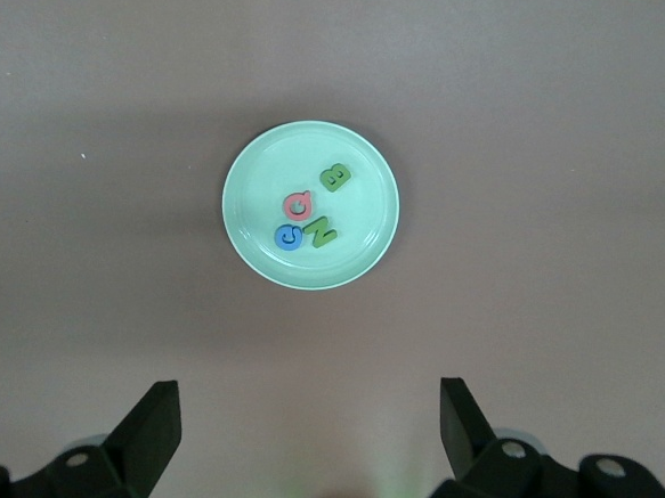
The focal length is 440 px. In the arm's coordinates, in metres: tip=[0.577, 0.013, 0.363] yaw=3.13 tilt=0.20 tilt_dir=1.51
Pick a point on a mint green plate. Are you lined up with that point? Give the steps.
Mint green plate: at (322, 158)
Where the gripper would land: (328, 182)
Error right in the image ≈ -0.007 m
Error up in the image ≈ 0.027 m
Image right, in the arm's axes = (cos(yaw), sin(yaw)) = (cos(3.13), sin(3.13)) = (-1.000, 0.012)
Image up, in the arm's axes = (-sin(yaw), cos(yaw)) = (-0.012, -1.000)
Move = error right × image right + error up × image up = -0.007 × (-1.000, 0.012) + 0.027 × (-0.012, -1.000) = (0.007, -0.027) m
Goal = tip + move = (0.577, 0.013) + (0.007, -0.027) = (0.584, -0.014) m
Length of the move = √(0.007² + (-0.027)²) = 0.028 m
Lined up (within 0.02 m)? 0.028 ≥ 0.02, so no
